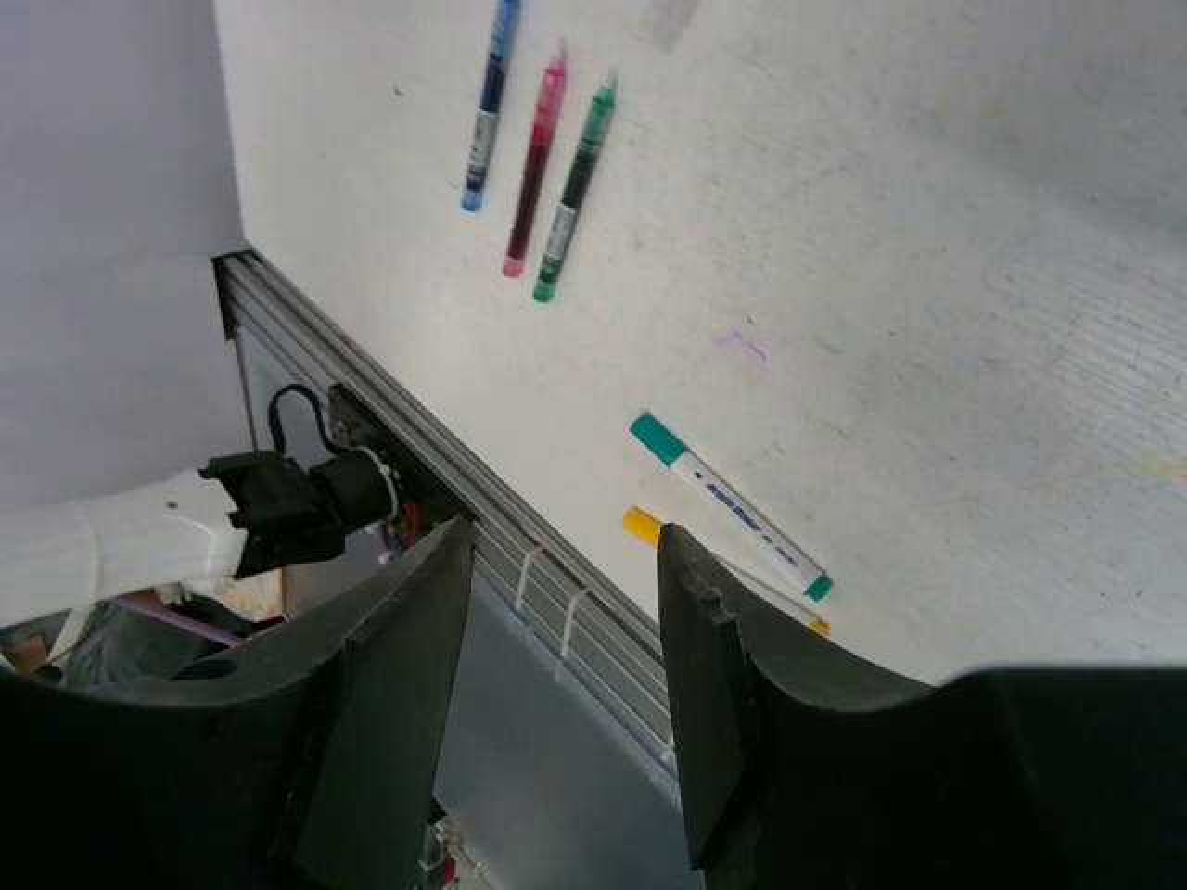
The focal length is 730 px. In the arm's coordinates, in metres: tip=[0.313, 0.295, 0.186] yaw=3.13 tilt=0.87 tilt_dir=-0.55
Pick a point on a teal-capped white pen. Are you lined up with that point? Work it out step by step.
Teal-capped white pen: pixel (650, 431)
Where the gripper would land if lowered straight down: (925, 346)
Gap right in the image ≈ -0.122 m
Gap up in the image ≈ -0.074 m
Image right, in the arm's axes = (cos(yaw), sin(yaw)) = (cos(3.13), sin(3.13)) = (-1.000, 0.012)
Image up, in the arm's axes = (-sin(yaw), cos(yaw)) = (-0.012, -1.000)
Move = gap right · image right + gap up · image up = -0.122 · (-1.000, 0.012) + (-0.074) · (-0.012, -1.000) = (0.123, 0.073) m
Target = tip + move = (0.313, 0.295) + (0.123, 0.073) = (0.436, 0.368) m
Distance to move = √(0.123² + 0.073²) = 0.143 m
Lined up (within 0.02 m)? 0.143 ≥ 0.02, so no
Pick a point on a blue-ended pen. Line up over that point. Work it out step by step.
Blue-ended pen: pixel (479, 138)
Where the gripper would land if lowered straight down: (925, 346)
Gap right in the image ≈ -0.242 m
Gap up in the image ≈ 0.056 m
Image right, in the arm's axes = (cos(yaw), sin(yaw)) = (cos(3.13), sin(3.13)) = (-1.000, 0.012)
Image up, in the arm's axes = (-sin(yaw), cos(yaw)) = (-0.012, -1.000)
Move = gap right · image right + gap up · image up = -0.242 · (-1.000, 0.012) + 0.056 · (-0.012, -1.000) = (0.241, -0.059) m
Target = tip + move = (0.313, 0.295) + (0.241, -0.059) = (0.554, 0.236) m
Distance to move = √(0.241² + (-0.059)²) = 0.248 m
Lined up before moving (within 0.02 m)? 0.248 ≥ 0.02, so no
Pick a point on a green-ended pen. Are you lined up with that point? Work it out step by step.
Green-ended pen: pixel (599, 115)
Where the gripper would land if lowered straight down: (925, 346)
Gap right in the image ≈ -0.155 m
Gap up in the image ≈ 0.069 m
Image right, in the arm's axes = (cos(yaw), sin(yaw)) = (cos(3.13), sin(3.13)) = (-1.000, 0.012)
Image up, in the arm's axes = (-sin(yaw), cos(yaw)) = (-0.012, -1.000)
Move = gap right · image right + gap up · image up = -0.155 · (-1.000, 0.012) + 0.069 · (-0.012, -1.000) = (0.154, -0.071) m
Target = tip + move = (0.313, 0.295) + (0.154, -0.071) = (0.467, 0.224) m
Distance to move = √(0.154² + (-0.071)²) = 0.170 m
Lined up (within 0.02 m)? 0.170 ≥ 0.02, so no
